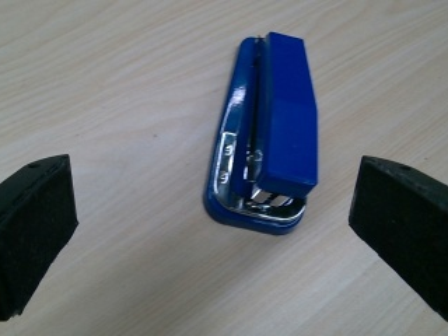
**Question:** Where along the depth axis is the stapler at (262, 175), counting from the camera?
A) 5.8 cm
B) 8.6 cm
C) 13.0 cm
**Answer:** C)

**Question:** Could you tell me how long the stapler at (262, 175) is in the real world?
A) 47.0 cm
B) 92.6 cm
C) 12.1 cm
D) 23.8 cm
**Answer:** C)

